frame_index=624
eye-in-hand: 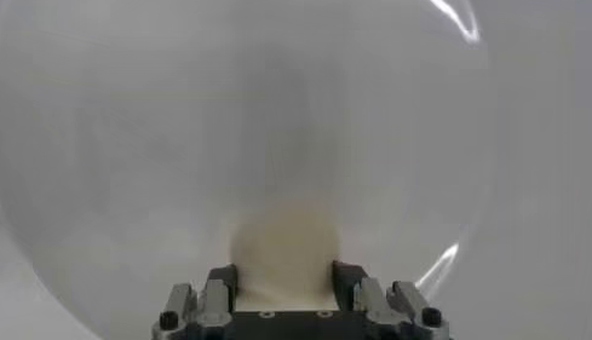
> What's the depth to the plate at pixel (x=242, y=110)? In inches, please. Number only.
9.9
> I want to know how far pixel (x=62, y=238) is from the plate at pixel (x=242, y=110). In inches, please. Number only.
5.2
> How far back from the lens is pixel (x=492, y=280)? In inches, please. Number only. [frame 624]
12.6
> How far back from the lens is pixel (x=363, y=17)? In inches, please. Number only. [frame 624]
10.5
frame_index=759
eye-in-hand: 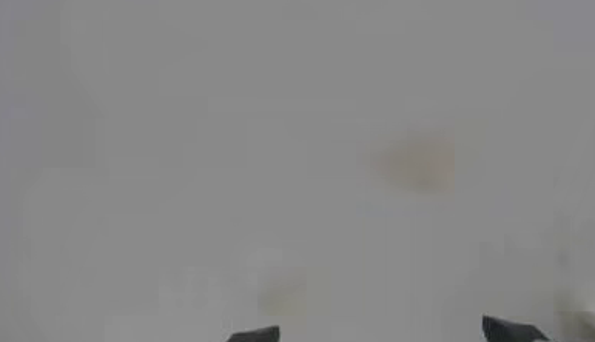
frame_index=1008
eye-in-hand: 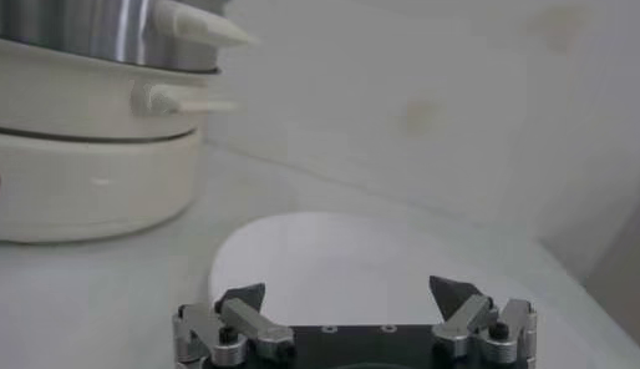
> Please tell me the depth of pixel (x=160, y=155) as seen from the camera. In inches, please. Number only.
13.9
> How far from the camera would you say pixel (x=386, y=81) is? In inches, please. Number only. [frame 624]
10.9
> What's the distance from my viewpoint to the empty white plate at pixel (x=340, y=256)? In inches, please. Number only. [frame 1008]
16.4
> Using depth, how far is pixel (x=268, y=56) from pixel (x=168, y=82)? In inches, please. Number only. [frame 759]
5.0
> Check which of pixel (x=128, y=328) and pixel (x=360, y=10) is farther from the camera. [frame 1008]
pixel (x=360, y=10)
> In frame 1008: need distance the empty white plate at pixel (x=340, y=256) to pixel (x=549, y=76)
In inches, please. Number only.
17.5
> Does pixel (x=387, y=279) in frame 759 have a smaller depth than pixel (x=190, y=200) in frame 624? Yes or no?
no
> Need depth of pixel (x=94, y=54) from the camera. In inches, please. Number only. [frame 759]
26.2
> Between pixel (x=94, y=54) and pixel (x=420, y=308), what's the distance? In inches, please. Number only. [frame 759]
20.1
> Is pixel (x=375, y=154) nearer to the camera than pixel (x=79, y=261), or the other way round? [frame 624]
pixel (x=79, y=261)
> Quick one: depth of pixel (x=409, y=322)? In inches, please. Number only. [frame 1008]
13.5
